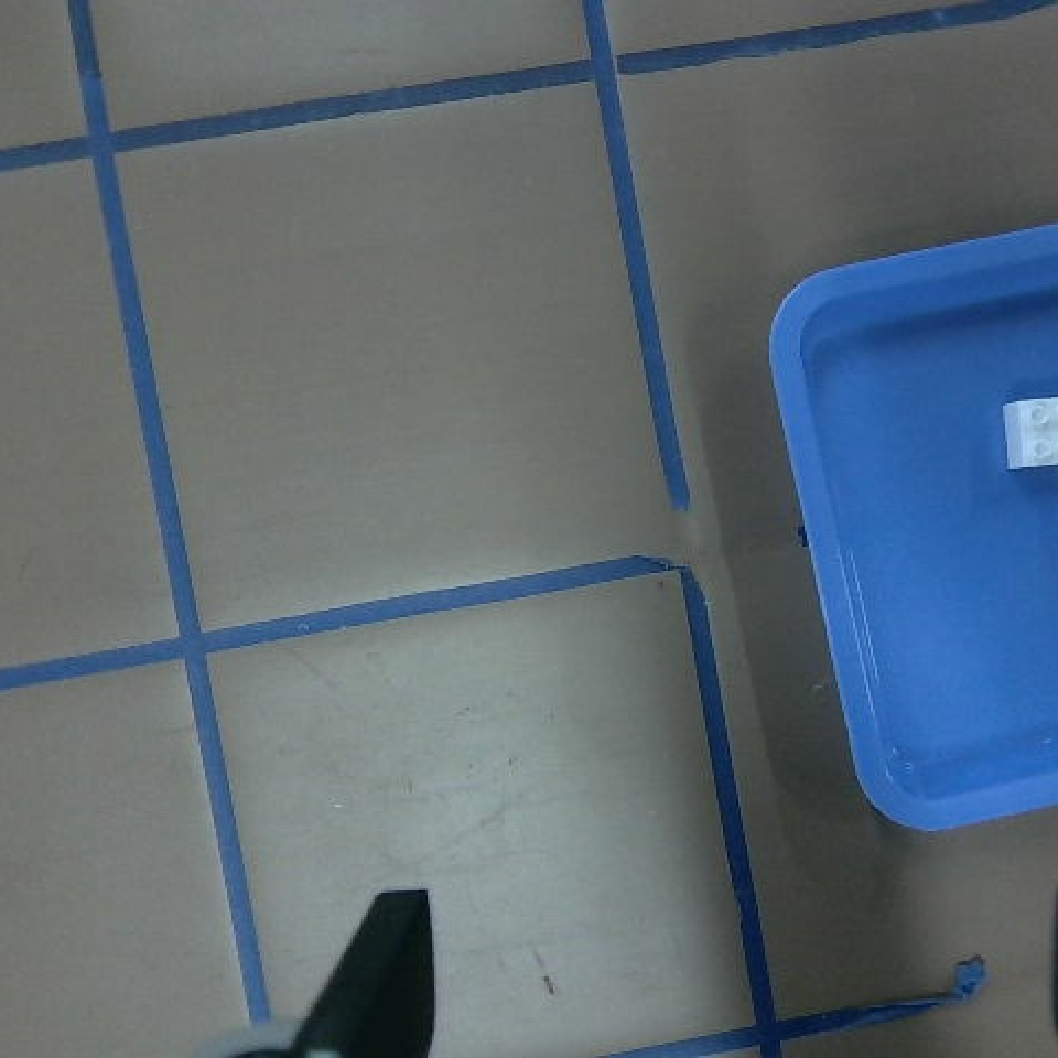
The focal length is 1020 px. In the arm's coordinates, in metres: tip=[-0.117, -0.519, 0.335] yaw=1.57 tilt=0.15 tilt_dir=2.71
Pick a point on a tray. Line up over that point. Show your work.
Tray: at (997, 682)
Where the gripper would land: (657, 670)
Error right in the image ≈ 0.168 m
Error up in the image ≈ -0.011 m
Image right, in the arm's axes = (cos(yaw), sin(yaw)) = (cos(1.57), sin(1.57)) = (0.001, 1.000)
Image up, in the arm's axes = (-sin(yaw), cos(yaw)) = (-1.000, 0.001)
Move = error right × image right + error up × image up = 0.168 × (0.001, 1.000) + (-0.011) × (-1.000, 0.001) = (0.011, 0.168) m
New position = tip + move = (-0.117, -0.519) + (0.011, 0.168) = (-0.106, -0.351) m
Distance to move = √(0.011² + 0.168²) = 0.168 m
Lined up to begin with (within 0.02 m)? 0.168 ≥ 0.02, so no
